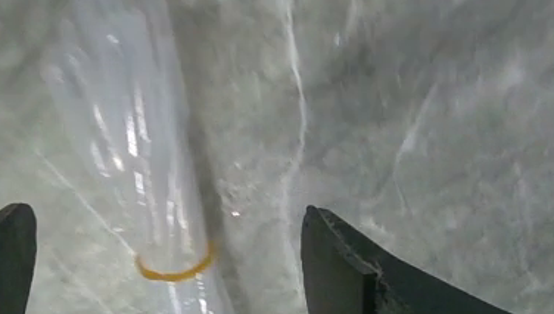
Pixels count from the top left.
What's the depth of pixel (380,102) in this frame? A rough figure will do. 183 mm.
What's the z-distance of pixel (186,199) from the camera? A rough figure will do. I'd say 196 mm.
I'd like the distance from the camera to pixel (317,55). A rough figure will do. 177 mm.
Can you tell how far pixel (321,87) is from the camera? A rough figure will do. I'd say 181 mm.
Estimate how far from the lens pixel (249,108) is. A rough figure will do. 183 mm or so.
